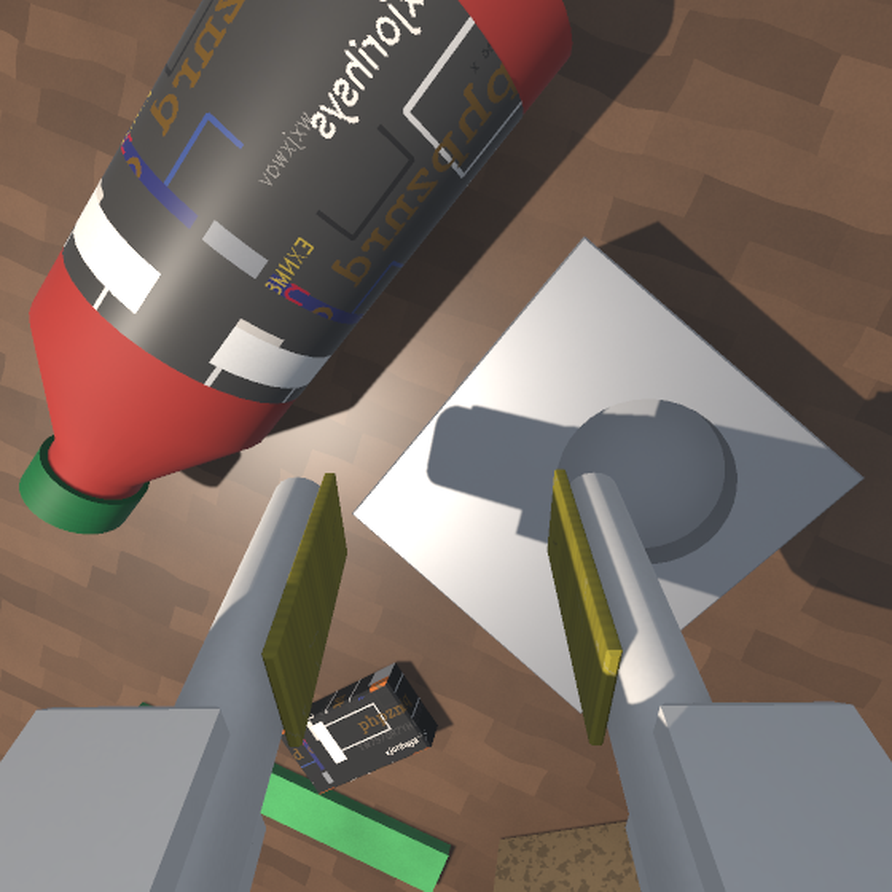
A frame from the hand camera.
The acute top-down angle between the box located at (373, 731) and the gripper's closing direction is 32 degrees.
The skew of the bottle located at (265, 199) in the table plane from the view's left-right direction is 48 degrees.
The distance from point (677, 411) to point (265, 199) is 10.3 cm.
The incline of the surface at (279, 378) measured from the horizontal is 70 degrees.
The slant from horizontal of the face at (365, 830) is 0 degrees.
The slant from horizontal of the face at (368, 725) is 0 degrees.
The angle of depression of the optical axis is 73 degrees.
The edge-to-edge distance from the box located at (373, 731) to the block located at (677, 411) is 5.2 cm.
